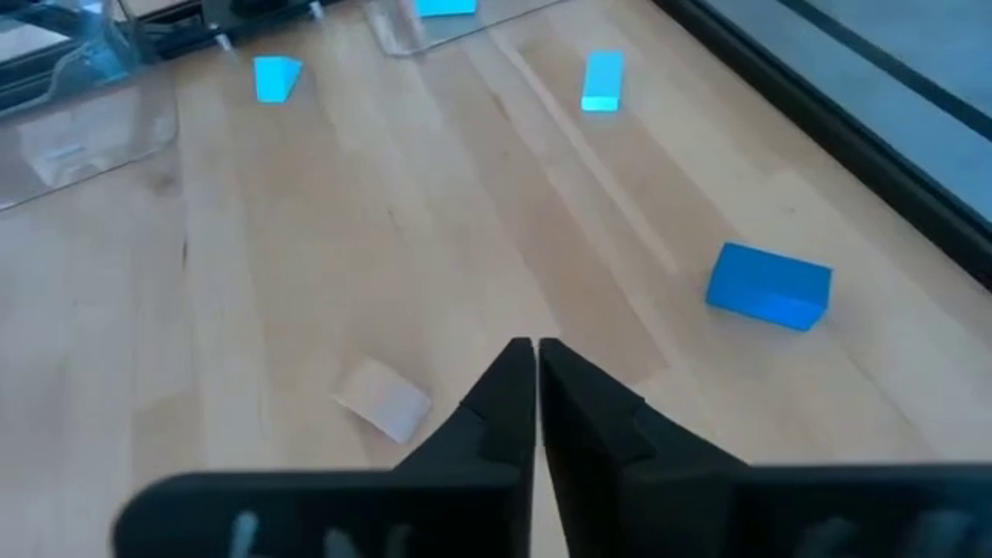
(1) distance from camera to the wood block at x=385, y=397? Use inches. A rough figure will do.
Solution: 12 inches or so.
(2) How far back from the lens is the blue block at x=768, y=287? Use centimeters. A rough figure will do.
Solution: Roughly 30 centimeters.
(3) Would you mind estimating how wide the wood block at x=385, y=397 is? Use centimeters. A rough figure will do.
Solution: Just about 3 centimeters.
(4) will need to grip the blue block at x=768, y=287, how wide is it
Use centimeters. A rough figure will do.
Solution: Probably around 4 centimeters.
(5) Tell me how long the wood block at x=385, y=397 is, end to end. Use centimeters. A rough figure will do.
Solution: I'd say 6 centimeters.
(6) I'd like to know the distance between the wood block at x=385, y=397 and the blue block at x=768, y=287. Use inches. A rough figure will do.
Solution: Close to 9 inches.
